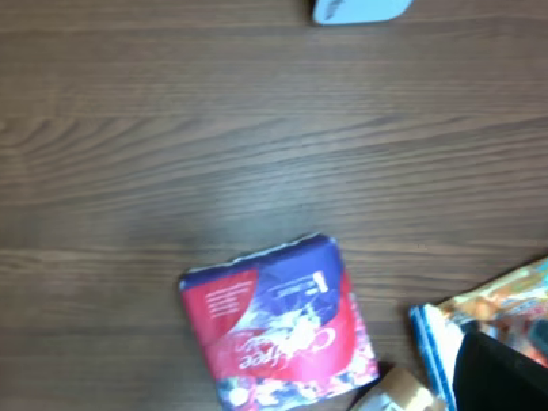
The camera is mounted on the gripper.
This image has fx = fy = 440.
Guess how far point (216, 65) is from the lens. I need it in cm. Answer in JSON.
Answer: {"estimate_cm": 42.5}
I'd like to know the distance between point (65, 88) and point (48, 305). I need it in cm. Answer in JSON.
Answer: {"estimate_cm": 20.7}
the depth at point (228, 408)? I need it in cm. Answer in JSON.
Answer: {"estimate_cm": 34.7}
What's the as-the-crow-flies distance from point (177, 346) to point (196, 351)? I need it in cm. Answer in JSON.
Answer: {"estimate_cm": 1.8}
In this image, is point (196, 351) over 68 cm away from the camera? Answer in JSON.
Answer: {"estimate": false}
From this vantage point, how far off is point (479, 278)? I need it in cm. Answer in JSON.
Answer: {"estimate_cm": 44.1}
Please compute the straight-line distance between point (228, 408) and point (216, 65). I need it in cm. Answer in JSON.
Answer: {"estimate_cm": 30.8}
